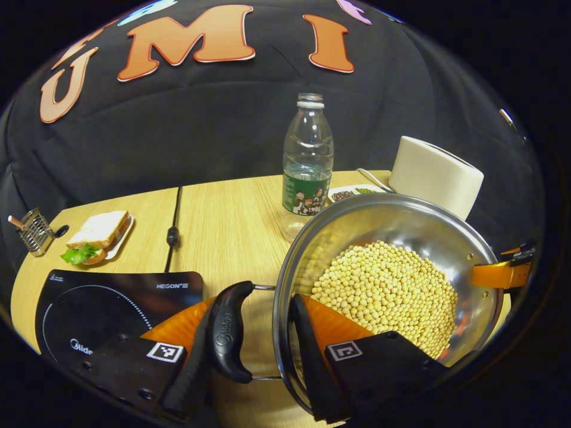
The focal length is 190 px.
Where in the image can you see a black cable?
(175, 232)

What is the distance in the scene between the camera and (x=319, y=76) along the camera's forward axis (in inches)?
14.58

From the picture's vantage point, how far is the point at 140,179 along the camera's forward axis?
1.363ft

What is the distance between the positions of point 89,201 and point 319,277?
28.50 inches

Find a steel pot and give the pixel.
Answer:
[396,217]

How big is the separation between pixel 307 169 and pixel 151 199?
14.56 inches

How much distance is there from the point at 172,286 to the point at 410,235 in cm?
28.9

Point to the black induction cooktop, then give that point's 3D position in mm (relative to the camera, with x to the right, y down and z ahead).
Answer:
(110, 300), at (-165, 100, 107)

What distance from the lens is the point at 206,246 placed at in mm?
253

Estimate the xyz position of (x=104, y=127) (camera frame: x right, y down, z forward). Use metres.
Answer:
(-0.455, -0.267, 0.270)

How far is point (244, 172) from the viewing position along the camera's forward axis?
52.1 centimetres

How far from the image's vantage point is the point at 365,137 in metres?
0.489

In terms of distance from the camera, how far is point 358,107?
43.4cm

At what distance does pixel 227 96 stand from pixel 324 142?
0.337 meters

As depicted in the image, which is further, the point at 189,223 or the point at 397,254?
the point at 189,223

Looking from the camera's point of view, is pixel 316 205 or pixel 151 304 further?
pixel 316 205

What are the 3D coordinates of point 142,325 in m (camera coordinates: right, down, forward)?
(-0.113, 0.109, 0.098)

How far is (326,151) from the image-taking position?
0.623ft

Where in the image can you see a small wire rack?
[33, 232]

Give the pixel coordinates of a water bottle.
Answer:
(307, 160)

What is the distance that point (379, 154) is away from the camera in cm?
52.5

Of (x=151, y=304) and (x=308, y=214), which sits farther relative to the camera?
(x=308, y=214)

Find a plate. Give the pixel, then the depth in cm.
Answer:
(121, 241), 22.1 cm
